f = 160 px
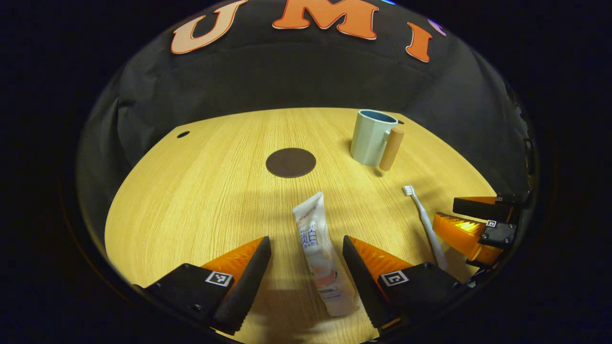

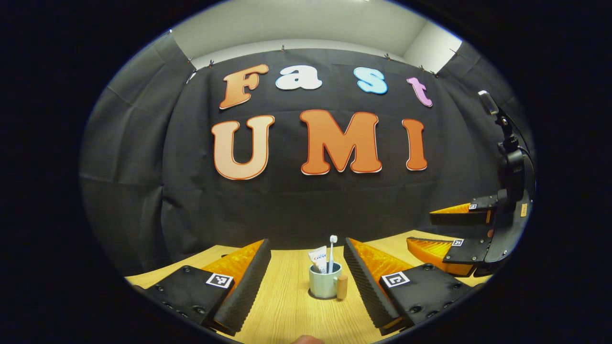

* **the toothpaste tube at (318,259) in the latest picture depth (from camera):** 0.298 meters
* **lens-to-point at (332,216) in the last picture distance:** 0.645 meters
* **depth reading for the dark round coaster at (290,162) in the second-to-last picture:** 0.274 meters
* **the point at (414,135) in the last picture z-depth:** 0.676 meters
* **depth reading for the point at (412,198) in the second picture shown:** 0.669 meters
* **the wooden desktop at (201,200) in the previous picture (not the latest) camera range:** 0.198 meters
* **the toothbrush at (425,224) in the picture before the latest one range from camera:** 0.166 meters
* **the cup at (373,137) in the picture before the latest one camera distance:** 0.235 meters
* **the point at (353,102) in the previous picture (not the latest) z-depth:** 0.532 meters
